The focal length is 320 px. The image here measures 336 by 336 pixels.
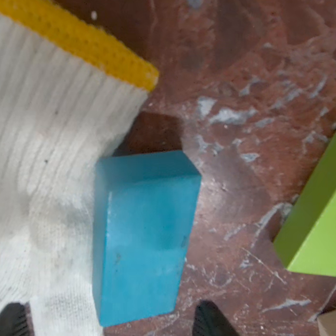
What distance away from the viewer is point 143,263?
11.1 centimetres

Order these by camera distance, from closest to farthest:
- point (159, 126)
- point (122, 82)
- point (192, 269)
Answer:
1. point (122, 82)
2. point (159, 126)
3. point (192, 269)

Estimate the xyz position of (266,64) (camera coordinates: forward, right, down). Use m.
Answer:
(0.100, 0.028, -0.029)

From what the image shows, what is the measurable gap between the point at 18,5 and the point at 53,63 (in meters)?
0.015

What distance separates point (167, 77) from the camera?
0.314 ft

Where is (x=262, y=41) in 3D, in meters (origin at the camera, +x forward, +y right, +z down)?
(0.096, 0.026, -0.034)

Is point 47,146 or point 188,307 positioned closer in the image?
point 47,146

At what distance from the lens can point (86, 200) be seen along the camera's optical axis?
10.6cm

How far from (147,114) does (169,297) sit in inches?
2.58

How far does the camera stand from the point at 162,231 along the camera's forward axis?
106mm

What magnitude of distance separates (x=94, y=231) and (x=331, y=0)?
9.6 cm

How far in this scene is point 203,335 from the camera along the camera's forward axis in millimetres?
96

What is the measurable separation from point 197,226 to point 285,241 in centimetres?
3.3

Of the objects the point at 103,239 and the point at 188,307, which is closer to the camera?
the point at 103,239

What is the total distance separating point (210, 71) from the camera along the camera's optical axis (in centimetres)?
9.7

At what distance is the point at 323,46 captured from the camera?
0.332 feet

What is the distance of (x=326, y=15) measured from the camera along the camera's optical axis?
0.096m

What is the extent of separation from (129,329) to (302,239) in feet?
0.283

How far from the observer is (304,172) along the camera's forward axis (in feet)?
0.414

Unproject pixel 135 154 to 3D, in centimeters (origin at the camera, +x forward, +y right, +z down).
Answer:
(10.8, -1.2, -0.4)

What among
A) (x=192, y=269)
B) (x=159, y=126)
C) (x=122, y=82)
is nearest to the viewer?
(x=122, y=82)

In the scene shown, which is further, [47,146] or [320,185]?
[320,185]

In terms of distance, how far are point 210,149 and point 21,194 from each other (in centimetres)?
6.4
